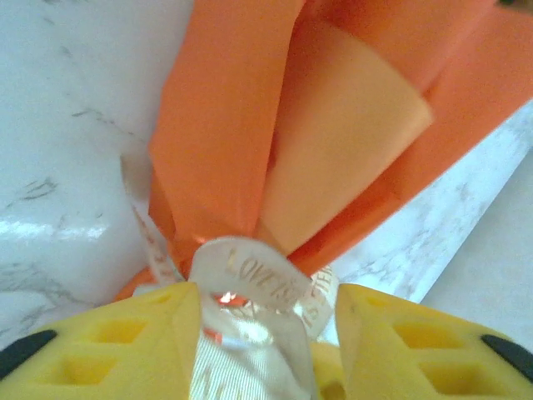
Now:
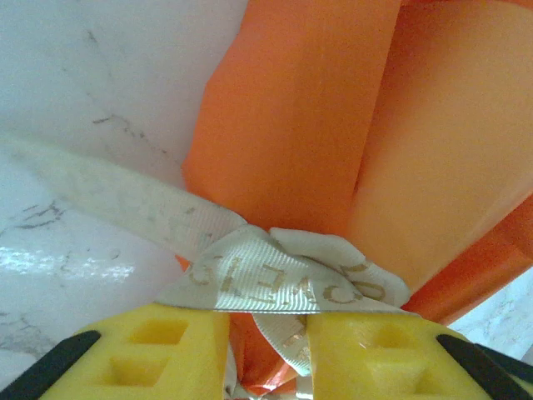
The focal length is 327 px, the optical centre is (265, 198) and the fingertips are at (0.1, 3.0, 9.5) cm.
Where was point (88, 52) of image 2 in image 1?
[64, 63]
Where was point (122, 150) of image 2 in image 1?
[96, 134]
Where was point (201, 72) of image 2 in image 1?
[154, 72]
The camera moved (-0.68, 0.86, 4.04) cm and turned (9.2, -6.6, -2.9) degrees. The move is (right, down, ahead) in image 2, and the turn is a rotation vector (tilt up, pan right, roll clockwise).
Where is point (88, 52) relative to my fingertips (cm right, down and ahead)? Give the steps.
Match in image 1: (64, 63)
Lens distortion: small
Without the rotation = (64, 63) rotated by (-9.2, 6.6, 2.9) degrees = (126, 119)
Parallax in y = 119 - 52 = 67 px
Pixels from centre = 119 - 198 = -79 px
Depth = (focal length * move down - pixels from centre * move ahead) / parallax = (327 * 0.86 - (-79) * 4.04) / 67 = (281.22 - (-319.16)) / 67 = 600.38 / 67 = 9.0 cm
Right of the camera = (x - centre x) * depth / focal length = (88 - 265) * 9.0 / 327 = -4.9 cm
Down from the camera = (y - centre y) * depth / focal length = (52 - 198) * 9.0 / 327 = -4.0 cm
From the fingertips = (right, down, depth) - fingertips = (-4.9, -4.0, 9.0) - (0.1, 3.0, 9.5) = (-5.0, -7.0, -0.5) cm
Would closing now pinch that exact spot? no
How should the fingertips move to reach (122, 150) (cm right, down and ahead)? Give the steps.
Match in image 1: (96, 134)
Lens distortion: small
Without the rotation = (96, 134) rotated by (-9.2, 6.6, 2.9) degrees = (146, 182)
Parallax in y = 182 - 150 = 32 px
Pixels from centre = 182 - 198 = -16 px
Depth = (focal length * move down - pixels from centre * move ahead) / parallax = (327 * 0.86 - (-16) * 4.04) / 32 = (281.22 - (-64.64)) / 32 = 345.86 / 32 = 10.8 cm
Right of the camera = (x - centre x) * depth / focal length = (122 - 265) * 10.8 / 327 = -4.7 cm
Down from the camera = (y - centre y) * depth / focal length = (150 - 198) * 10.8 / 327 = -1.6 cm
From the fingertips = (right, down, depth) - fingertips = (-4.7, -1.6, 10.8) - (0.1, 3.0, 9.5) = (-4.8, -4.6, 1.3) cm
Would closing now pinch that exact spot? no
